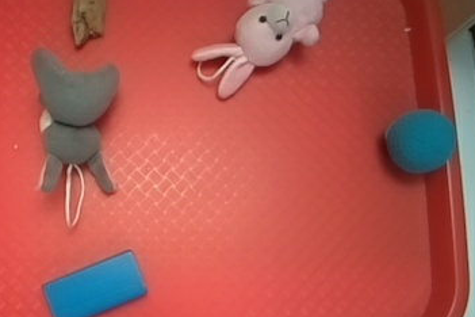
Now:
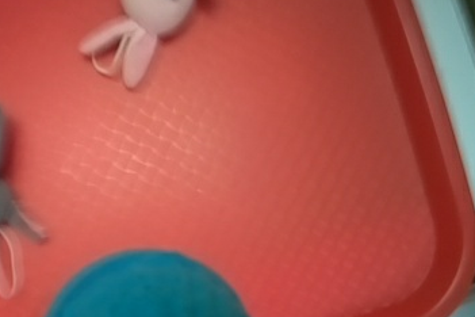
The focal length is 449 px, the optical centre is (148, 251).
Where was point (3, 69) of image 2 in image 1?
[124, 52]
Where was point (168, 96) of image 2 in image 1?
[247, 114]
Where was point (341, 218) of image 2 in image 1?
[358, 252]
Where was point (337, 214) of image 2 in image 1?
[356, 247]
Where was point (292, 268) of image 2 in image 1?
[309, 280]
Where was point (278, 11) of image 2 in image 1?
[348, 79]
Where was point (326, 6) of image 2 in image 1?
[386, 87]
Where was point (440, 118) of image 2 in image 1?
[454, 196]
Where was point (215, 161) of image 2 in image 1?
[270, 175]
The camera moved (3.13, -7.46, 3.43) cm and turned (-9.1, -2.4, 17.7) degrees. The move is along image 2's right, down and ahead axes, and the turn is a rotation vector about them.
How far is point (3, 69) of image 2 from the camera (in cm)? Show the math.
Match in image 1: (124, 52)
Lens distortion: small
Without the rotation = (124, 52) rotated by (9.1, 2.4, -17.7) degrees = (66, -22)
Disparity in y = -22 - 69 = -91 px
Pixels from centre = -22 - 251 = -273 px
Depth = (focal length * move down - pixels from centre * move ahead) / disparity = (449 * (-7.46) - (-273) * 3.43) / (-91) = (-3349.54 - (-936.39)) / (-91) = -2413.15 / (-91) = 26.5 cm
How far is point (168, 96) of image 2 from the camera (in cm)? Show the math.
Match in image 1: (247, 114)
Lens distortion: small
Without the rotation = (247, 114) rotated by (9.1, 2.4, -17.7) degrees = (213, 2)
Disparity in y = 2 - 96 = -94 px
Pixels from centre = 2 - 251 = -249 px
Depth = (focal length * move down - pixels from centre * move ahead) / disparity = (449 * (-7.46) - (-249) * 3.43) / (-94) = (-3349.54 - (-854.07)) / (-94) = -2495.47 / (-94) = 26.5 cm
